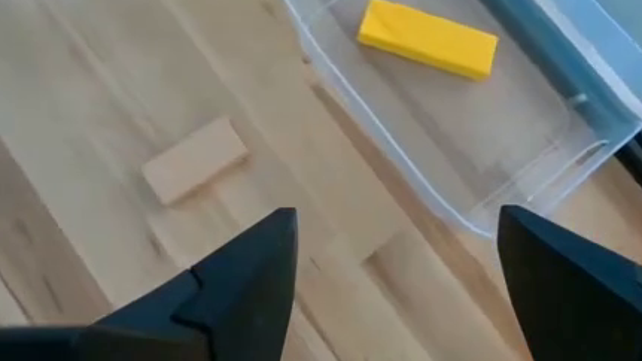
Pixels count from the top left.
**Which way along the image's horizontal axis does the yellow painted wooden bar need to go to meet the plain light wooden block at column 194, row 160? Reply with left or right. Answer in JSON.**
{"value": "left"}

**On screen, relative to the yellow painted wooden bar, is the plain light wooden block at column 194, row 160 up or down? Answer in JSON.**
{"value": "down"}

